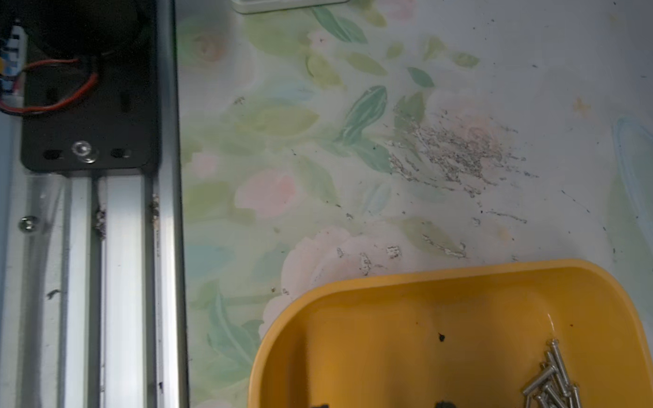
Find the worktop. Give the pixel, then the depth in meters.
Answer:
[552, 66], 0.321 meters

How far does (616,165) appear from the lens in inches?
11.57

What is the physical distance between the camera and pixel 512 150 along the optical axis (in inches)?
11.15

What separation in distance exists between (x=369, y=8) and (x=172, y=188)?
0.226 metres

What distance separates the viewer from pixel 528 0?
34.3 centimetres

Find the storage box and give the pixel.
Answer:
(455,276)

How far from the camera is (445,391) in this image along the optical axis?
21.1 centimetres

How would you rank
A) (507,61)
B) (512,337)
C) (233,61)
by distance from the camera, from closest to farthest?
(512,337), (233,61), (507,61)

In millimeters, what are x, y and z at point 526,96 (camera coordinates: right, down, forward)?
(202, -101, 304)

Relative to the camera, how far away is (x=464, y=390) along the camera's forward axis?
0.213 meters

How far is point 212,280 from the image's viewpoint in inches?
8.90

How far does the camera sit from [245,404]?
206mm

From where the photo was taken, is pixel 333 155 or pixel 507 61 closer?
pixel 333 155

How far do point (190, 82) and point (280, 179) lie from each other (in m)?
0.096

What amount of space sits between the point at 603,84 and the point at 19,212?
0.524 metres

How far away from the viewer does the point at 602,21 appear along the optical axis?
0.352 m

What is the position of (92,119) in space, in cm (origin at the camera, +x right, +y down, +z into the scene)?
(-15.3, -5.0, 24.4)

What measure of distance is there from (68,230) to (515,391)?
0.333 meters

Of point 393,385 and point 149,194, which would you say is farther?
point 149,194
